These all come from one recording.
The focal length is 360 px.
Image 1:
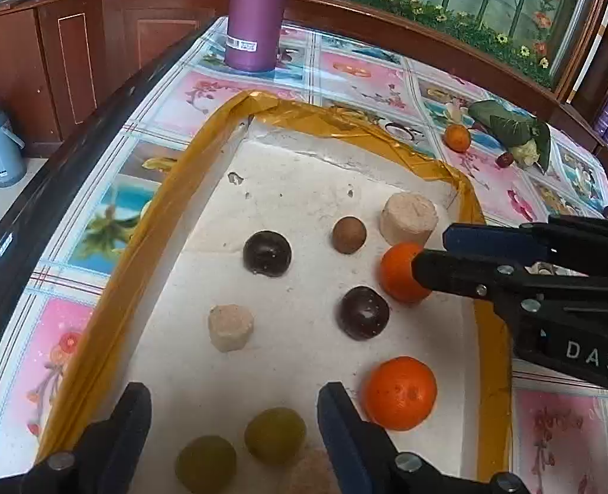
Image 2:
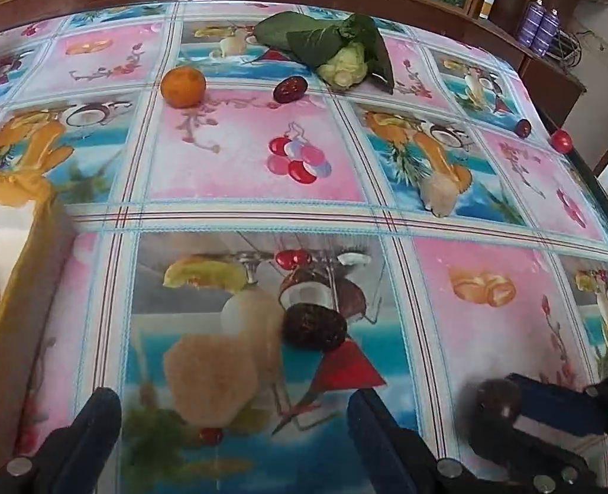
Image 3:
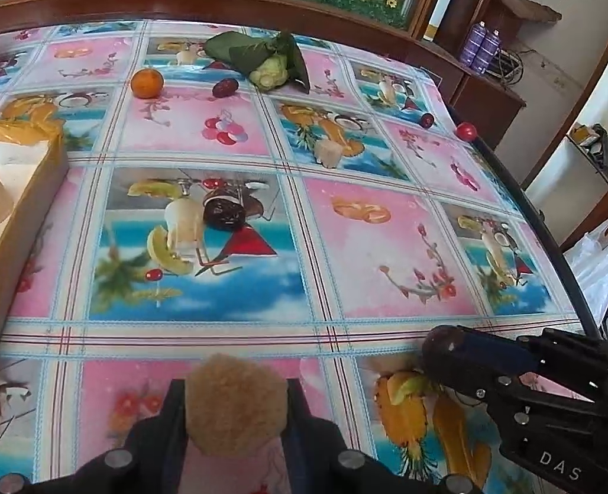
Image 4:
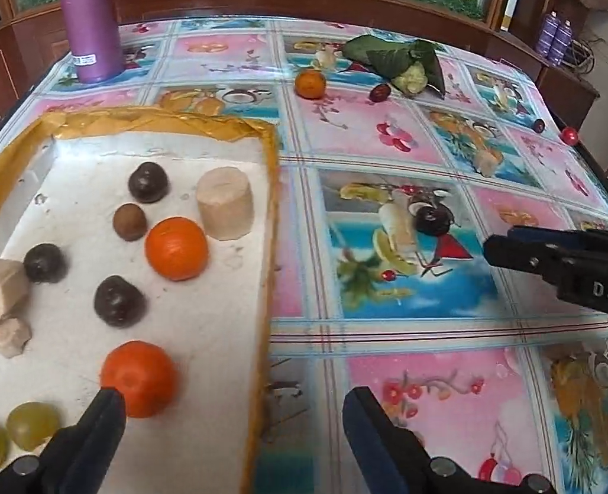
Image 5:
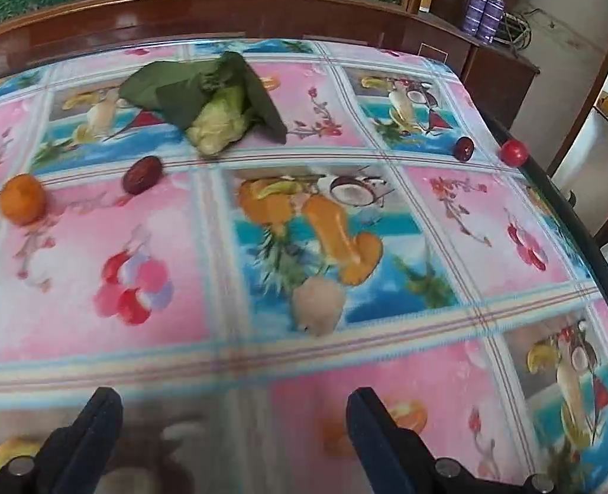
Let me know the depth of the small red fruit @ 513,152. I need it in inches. 13.1 inches.
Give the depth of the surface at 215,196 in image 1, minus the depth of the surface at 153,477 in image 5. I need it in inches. 4.6 inches.
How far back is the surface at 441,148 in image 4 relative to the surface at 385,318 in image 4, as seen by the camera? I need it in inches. 5.2 inches.
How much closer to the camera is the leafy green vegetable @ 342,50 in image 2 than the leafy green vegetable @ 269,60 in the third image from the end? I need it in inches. 3.7 inches.
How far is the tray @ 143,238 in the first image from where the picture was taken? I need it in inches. 5.6 inches.
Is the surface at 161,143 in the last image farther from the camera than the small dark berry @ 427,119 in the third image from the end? No.
